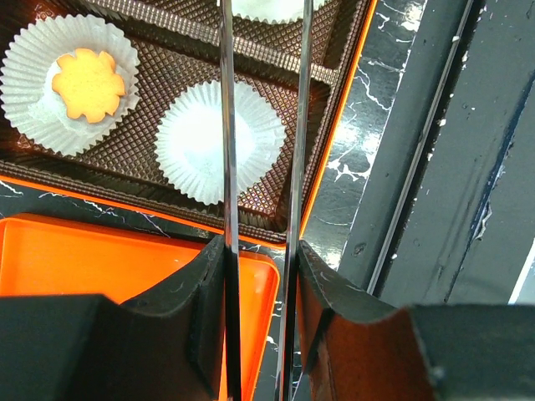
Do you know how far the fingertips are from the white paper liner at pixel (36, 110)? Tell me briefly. Approximately 16.8 cm.
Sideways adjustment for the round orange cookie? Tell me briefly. Just about 11.1 cm to the left.
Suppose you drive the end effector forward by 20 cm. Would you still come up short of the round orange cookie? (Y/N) N.
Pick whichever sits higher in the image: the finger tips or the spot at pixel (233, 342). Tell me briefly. The finger tips are higher in the image.
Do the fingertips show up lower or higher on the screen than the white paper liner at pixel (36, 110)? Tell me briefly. In the photo, the fingertips appear lower than the white paper liner at pixel (36, 110).
